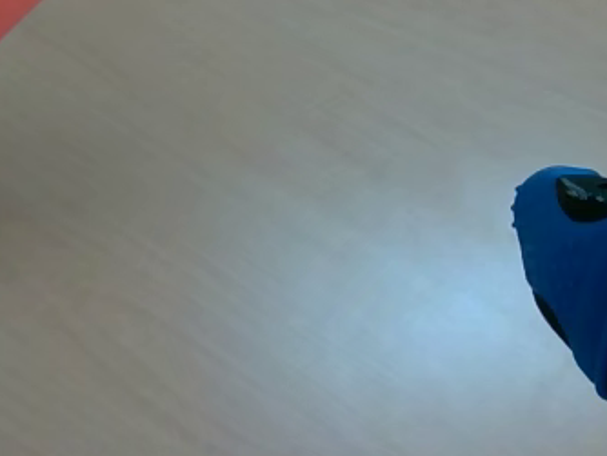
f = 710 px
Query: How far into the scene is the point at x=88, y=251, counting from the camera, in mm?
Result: 298 mm
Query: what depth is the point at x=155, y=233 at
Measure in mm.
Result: 306 mm
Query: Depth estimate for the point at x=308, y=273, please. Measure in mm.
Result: 310 mm
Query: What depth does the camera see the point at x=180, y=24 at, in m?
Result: 0.350 m
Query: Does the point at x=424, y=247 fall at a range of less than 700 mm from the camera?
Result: Yes
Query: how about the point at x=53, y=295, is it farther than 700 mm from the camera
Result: No
